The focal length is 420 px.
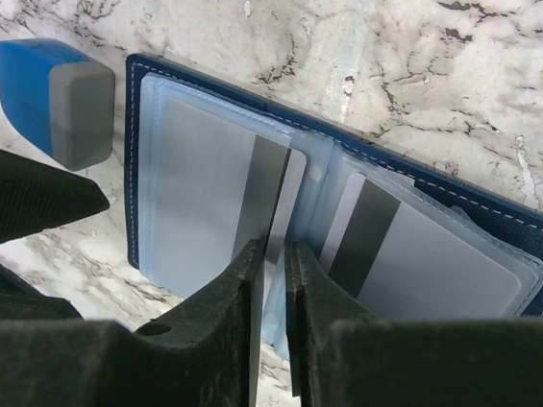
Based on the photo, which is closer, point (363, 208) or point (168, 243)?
point (363, 208)

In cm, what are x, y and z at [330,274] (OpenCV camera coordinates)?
(1.9, 2.3, 13.6)

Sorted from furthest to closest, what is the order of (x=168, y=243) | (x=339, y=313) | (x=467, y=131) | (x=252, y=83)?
(x=168, y=243)
(x=252, y=83)
(x=467, y=131)
(x=339, y=313)

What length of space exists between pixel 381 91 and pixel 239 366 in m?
0.081

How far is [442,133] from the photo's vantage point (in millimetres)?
111

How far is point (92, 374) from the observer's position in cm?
3.2

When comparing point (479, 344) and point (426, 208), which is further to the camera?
point (426, 208)

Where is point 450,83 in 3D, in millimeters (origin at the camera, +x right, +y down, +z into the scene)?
(47, -32, 105)

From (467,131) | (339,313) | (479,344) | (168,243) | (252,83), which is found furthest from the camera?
(168,243)

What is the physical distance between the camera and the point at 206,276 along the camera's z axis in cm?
17.2

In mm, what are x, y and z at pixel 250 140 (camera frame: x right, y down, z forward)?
(-7, -20, 135)

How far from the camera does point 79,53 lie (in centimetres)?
17.4

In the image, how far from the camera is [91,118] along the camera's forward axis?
0.563 ft

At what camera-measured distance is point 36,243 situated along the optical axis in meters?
0.273

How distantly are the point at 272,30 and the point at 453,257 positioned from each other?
3.37 inches

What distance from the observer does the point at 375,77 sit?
0.115m

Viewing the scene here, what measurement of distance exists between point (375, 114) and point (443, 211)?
1.33 inches

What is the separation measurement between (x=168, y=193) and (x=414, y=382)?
14.3cm

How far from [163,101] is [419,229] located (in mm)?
95

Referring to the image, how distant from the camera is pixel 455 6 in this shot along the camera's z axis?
0.321ft

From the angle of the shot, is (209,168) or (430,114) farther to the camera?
(209,168)

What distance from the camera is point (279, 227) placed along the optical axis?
14.2 centimetres
